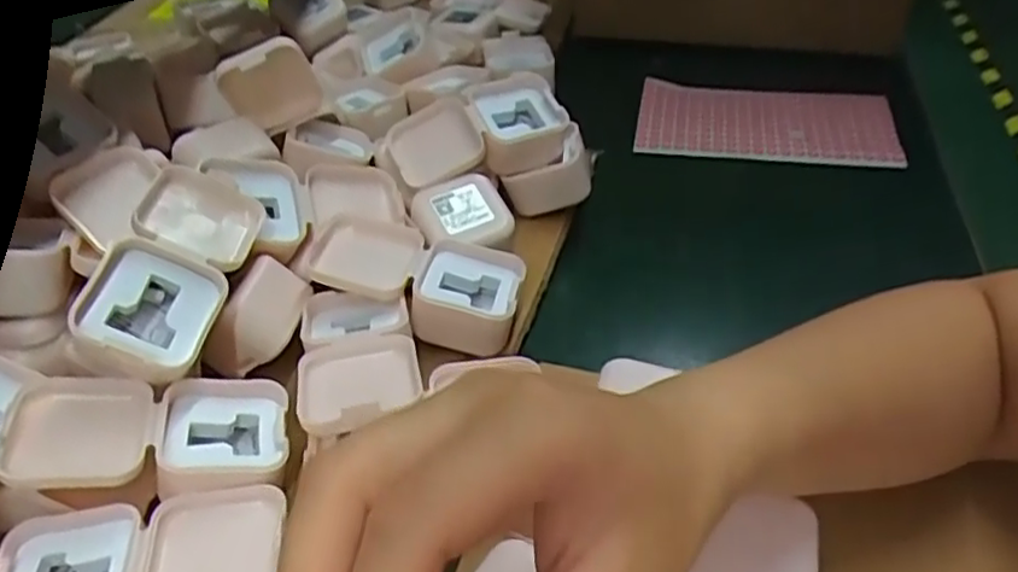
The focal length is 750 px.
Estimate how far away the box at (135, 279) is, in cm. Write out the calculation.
Edge pixels: (210, 176), (117, 371)
Actual size ≈ 10.5 cm
Size in the image = √((210 - 117)² + (371 - 176)²) = 216 px
Distance from the camera = focal length · actual size / size in the image = 750 · 10.5 / 216 = 36.5 cm
